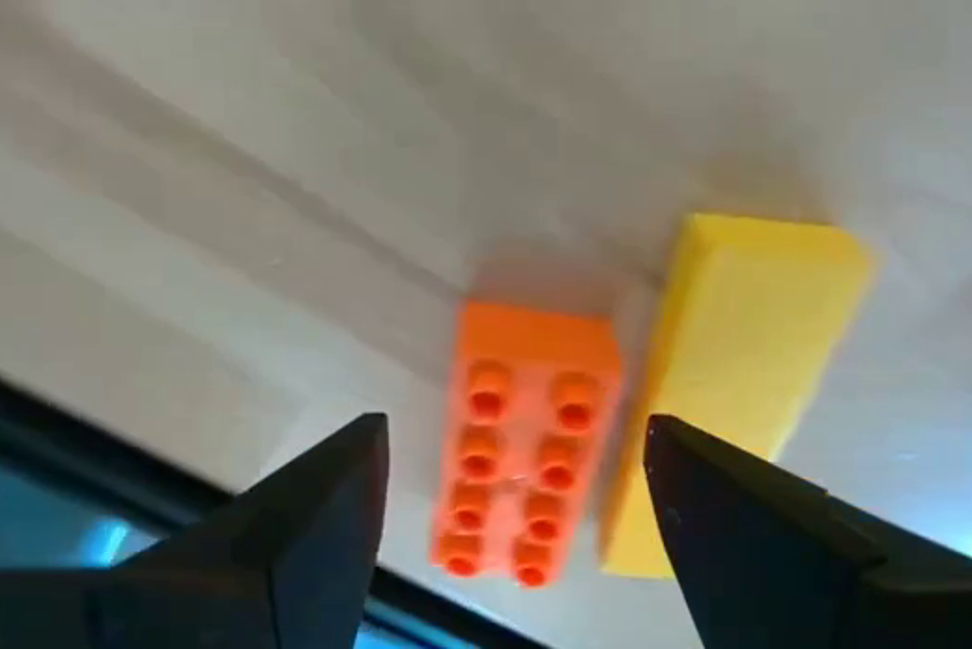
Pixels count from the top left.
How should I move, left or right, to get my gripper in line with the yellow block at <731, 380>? Right.
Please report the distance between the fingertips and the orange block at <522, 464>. Roughly 9 mm.
